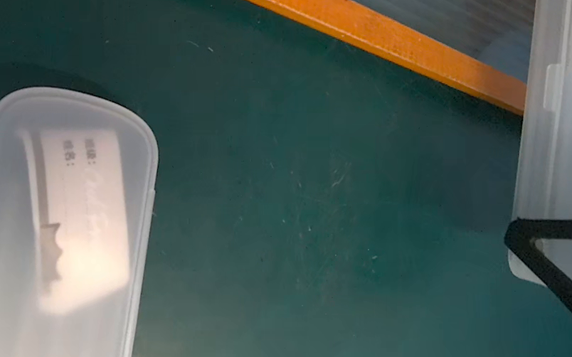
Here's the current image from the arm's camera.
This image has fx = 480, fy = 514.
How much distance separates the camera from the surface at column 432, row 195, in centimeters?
34.4cm

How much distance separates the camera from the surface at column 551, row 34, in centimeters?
31.3cm

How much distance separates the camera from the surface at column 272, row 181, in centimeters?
26.0cm

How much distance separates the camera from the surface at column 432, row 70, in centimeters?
31.1cm

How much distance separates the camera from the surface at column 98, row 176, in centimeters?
18.7cm

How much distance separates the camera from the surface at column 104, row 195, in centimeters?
18.9cm

